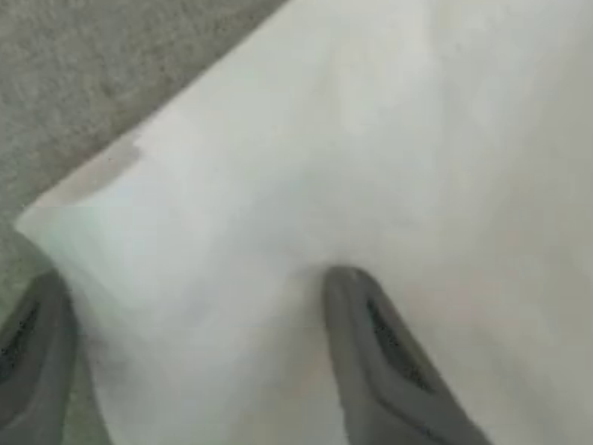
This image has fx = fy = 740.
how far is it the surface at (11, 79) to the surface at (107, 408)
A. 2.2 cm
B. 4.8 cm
B. 4.8 cm

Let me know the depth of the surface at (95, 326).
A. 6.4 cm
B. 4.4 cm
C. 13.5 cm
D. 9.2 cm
D. 9.2 cm

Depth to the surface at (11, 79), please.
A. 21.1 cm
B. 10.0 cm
B. 10.0 cm

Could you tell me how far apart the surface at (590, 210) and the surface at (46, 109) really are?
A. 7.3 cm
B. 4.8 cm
A. 7.3 cm

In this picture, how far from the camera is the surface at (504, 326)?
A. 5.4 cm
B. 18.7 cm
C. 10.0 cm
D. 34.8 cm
C. 10.0 cm

